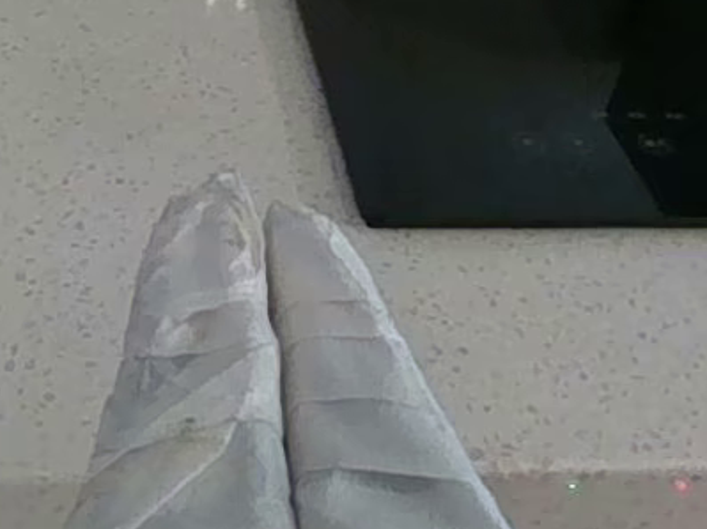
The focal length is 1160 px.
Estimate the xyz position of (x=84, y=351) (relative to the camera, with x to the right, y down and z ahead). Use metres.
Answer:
(-0.083, 0.026, 0.343)

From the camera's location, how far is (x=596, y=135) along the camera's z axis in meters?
0.468

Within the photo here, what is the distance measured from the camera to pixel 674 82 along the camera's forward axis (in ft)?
1.656

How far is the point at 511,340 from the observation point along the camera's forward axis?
1.244ft

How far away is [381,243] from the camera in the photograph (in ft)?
1.328

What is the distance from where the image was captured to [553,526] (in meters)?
0.356

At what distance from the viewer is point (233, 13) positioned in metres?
0.505

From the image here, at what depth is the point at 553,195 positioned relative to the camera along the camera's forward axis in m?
0.436

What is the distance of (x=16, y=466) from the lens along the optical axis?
1.010ft

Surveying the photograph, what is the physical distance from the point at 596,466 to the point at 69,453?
0.151 metres

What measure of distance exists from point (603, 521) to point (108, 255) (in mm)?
174

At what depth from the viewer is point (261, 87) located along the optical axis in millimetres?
465

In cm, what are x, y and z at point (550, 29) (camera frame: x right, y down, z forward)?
(8.1, -10.2, 52.3)

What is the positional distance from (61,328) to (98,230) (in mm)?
48

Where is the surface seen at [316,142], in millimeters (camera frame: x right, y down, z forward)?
(-16, -46, 442)
